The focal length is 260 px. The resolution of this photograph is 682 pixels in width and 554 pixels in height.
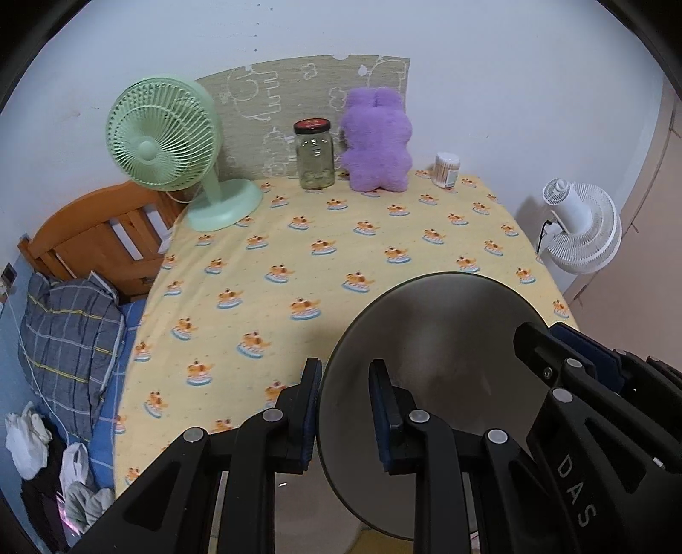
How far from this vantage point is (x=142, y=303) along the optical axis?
71.1 cm

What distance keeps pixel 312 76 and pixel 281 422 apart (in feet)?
1.849

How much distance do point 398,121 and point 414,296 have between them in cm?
44.6

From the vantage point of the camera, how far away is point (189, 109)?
0.234m

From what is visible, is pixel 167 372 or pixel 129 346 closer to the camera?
pixel 167 372

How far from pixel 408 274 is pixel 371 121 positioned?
298 millimetres

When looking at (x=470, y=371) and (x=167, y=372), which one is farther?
(x=167, y=372)

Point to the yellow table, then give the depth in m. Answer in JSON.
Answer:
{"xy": [298, 265], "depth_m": 0.384}

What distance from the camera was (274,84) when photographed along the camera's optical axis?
0.378m

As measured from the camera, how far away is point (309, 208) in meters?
0.464

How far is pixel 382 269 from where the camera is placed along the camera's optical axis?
376 millimetres

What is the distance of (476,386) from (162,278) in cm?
46.9

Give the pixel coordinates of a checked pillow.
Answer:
[68,341]

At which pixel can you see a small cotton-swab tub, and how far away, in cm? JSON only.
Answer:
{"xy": [447, 169], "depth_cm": 47.4}

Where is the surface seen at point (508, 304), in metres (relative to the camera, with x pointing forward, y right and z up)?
(0.110, 0.081, -0.003)

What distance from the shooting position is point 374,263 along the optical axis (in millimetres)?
384

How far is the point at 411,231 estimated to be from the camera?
424 mm

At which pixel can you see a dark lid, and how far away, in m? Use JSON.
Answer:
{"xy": [455, 341], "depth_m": 0.127}

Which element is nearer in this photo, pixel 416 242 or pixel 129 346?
pixel 416 242

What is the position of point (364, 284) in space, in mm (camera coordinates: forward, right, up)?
(360, 29, 18)

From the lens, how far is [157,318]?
0.327m

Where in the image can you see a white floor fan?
(583, 230)

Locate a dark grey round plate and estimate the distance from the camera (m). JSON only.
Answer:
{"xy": [434, 354], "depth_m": 0.129}
